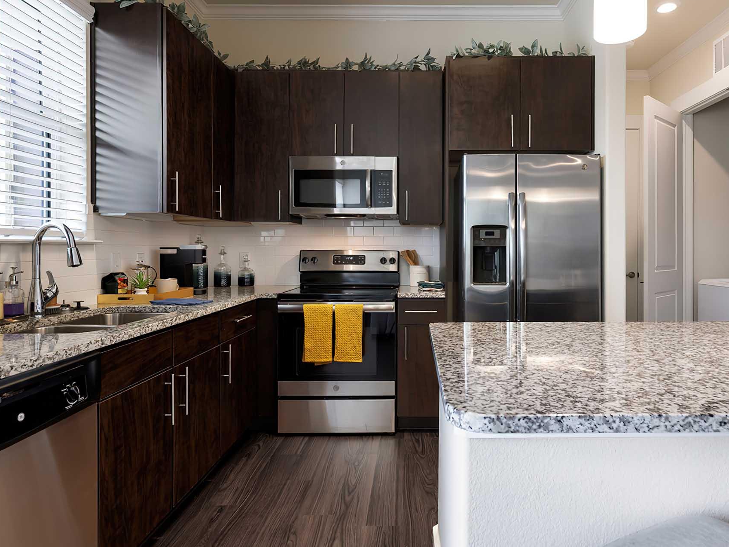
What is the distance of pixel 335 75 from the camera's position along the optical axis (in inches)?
127

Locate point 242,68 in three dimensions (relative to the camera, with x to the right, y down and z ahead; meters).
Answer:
(-0.82, -1.40, 3.38)

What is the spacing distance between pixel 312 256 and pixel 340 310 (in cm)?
75

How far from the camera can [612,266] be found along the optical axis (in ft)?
9.18

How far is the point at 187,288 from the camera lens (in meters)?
2.90

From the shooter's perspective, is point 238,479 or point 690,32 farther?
point 690,32

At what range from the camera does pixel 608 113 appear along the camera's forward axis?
9.01 feet

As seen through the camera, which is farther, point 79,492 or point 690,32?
point 690,32

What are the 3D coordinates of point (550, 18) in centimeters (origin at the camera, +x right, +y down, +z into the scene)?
(138, -189, 344)

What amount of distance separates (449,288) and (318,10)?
2.26 metres

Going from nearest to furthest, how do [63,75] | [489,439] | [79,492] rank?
[489,439]
[79,492]
[63,75]

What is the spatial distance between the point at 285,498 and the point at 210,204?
1.68m

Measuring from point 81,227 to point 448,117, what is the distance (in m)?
2.13

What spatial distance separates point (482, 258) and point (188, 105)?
6.13 ft

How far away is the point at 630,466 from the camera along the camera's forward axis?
81 cm

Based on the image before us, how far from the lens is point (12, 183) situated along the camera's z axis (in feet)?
6.65

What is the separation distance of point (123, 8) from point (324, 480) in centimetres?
248

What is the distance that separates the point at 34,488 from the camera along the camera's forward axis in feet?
4.53

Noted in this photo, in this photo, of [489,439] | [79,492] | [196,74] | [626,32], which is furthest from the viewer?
[196,74]

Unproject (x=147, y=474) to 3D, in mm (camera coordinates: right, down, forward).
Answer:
(-778, 729, 1900)

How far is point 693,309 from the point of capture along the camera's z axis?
3.91m

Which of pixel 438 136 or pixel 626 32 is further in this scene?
pixel 438 136

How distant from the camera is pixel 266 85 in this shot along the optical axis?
3.28 meters
